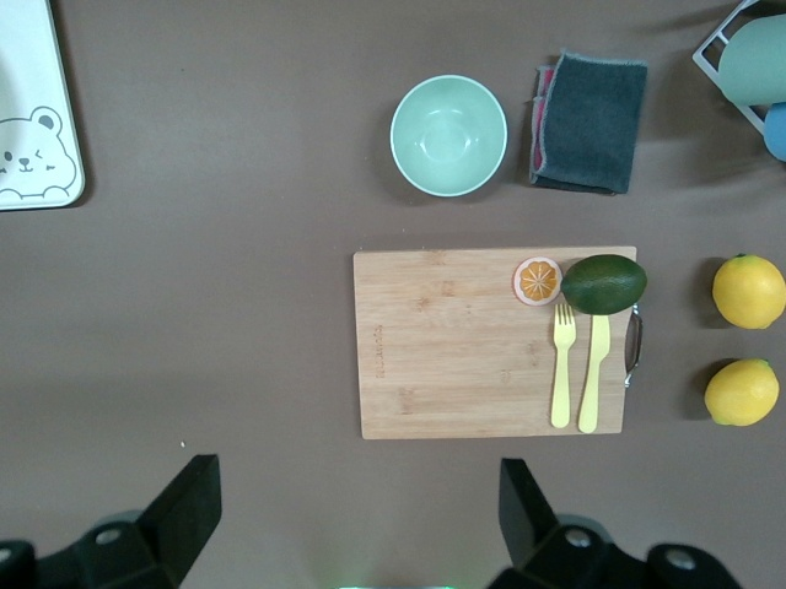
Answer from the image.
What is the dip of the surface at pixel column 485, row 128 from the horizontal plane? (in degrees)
45
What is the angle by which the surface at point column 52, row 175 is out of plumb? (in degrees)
89
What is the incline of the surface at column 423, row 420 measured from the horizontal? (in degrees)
1
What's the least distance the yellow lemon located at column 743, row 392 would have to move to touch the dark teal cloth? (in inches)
10
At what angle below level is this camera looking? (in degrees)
78
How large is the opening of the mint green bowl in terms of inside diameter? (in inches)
4
